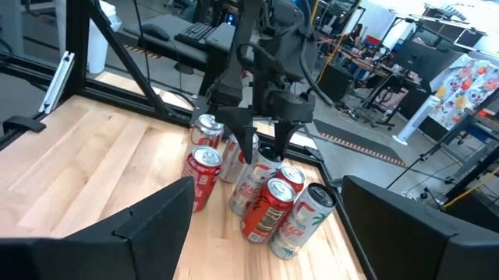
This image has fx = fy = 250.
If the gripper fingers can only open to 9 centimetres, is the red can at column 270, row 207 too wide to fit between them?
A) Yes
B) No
B
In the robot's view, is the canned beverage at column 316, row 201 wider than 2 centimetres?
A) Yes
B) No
A
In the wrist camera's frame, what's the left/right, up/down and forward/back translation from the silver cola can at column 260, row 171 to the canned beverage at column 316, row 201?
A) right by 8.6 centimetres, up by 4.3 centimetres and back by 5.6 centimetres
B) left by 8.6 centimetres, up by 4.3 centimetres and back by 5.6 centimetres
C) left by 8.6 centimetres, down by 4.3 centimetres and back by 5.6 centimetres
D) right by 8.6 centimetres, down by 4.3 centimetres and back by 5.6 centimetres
D
